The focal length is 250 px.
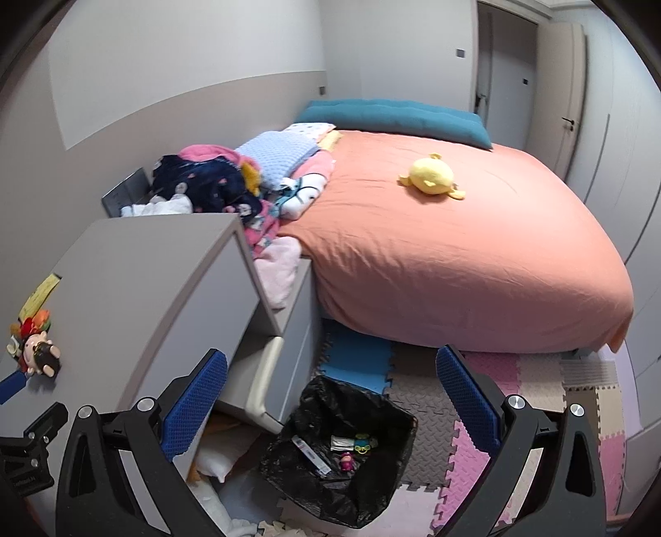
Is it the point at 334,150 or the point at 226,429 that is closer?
the point at 226,429

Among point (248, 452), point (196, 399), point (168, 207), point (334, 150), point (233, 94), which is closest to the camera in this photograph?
point (196, 399)

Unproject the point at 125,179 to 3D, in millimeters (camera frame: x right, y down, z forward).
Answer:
(-584, -280, 507)

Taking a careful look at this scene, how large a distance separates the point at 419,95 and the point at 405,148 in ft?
4.90

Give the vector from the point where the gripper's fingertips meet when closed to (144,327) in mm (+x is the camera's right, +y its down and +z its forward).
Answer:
(-198, 16, 84)

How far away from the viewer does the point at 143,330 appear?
21.1 centimetres

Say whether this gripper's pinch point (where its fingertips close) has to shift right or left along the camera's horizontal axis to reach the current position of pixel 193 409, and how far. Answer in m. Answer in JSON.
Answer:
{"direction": "left", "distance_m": 0.051}

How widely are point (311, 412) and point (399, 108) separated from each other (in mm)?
1867

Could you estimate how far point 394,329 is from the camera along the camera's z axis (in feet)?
2.84

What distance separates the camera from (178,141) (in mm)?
674

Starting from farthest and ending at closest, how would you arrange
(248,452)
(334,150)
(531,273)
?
(334,150) → (248,452) → (531,273)

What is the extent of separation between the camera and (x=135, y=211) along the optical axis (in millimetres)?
525

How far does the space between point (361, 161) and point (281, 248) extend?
0.71 m

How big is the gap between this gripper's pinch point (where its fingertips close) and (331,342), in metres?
0.92

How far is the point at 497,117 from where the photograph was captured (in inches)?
100.91

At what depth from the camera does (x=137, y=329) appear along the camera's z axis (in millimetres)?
212

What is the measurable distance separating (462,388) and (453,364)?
0.039 ft

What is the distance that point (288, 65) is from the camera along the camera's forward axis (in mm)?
1286

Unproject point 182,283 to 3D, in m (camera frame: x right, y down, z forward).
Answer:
(-0.168, 0.007, 0.254)

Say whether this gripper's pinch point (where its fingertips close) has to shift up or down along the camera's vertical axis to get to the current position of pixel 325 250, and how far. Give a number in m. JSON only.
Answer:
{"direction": "up", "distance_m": 0.116}

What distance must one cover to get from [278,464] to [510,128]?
14.160ft

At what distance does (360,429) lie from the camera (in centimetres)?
72.3

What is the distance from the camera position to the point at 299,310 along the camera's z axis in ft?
2.32

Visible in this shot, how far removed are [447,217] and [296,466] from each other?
3.102 ft

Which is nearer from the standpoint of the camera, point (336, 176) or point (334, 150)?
point (336, 176)

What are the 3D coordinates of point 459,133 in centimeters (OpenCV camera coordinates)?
(88.7, -99.8, 138.8)

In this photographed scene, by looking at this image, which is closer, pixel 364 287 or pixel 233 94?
pixel 364 287
